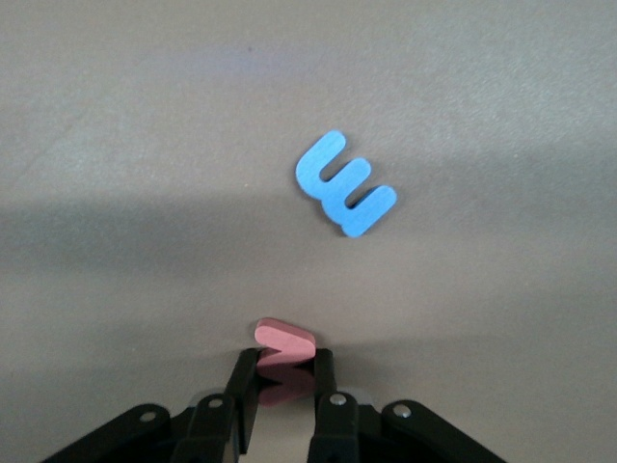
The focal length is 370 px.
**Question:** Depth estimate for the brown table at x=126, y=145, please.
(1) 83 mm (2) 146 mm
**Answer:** (2)

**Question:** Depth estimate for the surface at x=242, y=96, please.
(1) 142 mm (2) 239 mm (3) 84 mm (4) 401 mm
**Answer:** (1)

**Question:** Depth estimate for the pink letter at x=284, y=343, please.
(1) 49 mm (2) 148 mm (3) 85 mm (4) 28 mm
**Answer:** (2)

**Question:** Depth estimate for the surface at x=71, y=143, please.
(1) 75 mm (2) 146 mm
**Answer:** (2)

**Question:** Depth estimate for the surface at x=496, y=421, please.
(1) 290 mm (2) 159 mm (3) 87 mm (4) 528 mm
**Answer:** (2)

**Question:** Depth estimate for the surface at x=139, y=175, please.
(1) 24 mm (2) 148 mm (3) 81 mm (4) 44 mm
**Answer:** (2)

